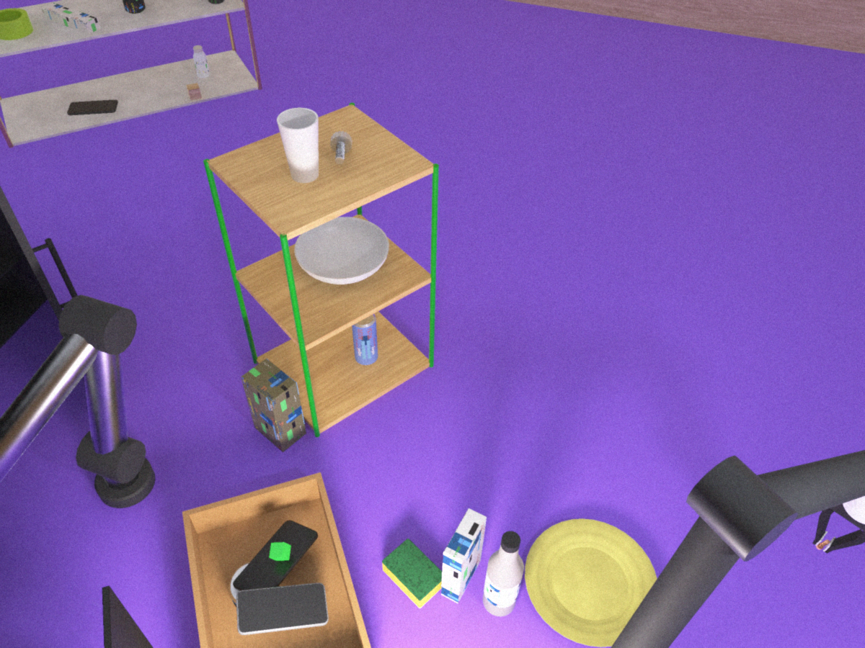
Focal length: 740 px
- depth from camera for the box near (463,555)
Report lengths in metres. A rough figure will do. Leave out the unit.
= 1.2
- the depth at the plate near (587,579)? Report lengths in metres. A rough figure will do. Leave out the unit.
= 1.4
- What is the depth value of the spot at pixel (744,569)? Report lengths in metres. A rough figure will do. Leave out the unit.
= 1.4
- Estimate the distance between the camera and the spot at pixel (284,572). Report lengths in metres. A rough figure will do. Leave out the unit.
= 1.3
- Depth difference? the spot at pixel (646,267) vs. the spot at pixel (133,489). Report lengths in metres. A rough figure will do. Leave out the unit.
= 0.5
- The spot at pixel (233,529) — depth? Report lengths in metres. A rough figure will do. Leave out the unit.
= 1.4
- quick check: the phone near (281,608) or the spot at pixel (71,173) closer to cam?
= phone near (281,608)
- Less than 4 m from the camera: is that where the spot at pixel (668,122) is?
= Yes
